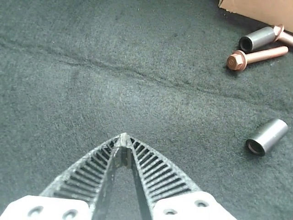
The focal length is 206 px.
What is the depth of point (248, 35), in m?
0.208
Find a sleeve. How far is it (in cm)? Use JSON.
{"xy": [266, 138], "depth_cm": 16.6}
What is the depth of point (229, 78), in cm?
20.3
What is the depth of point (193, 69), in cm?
20.2
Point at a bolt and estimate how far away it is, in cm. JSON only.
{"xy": [251, 58], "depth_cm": 20.3}
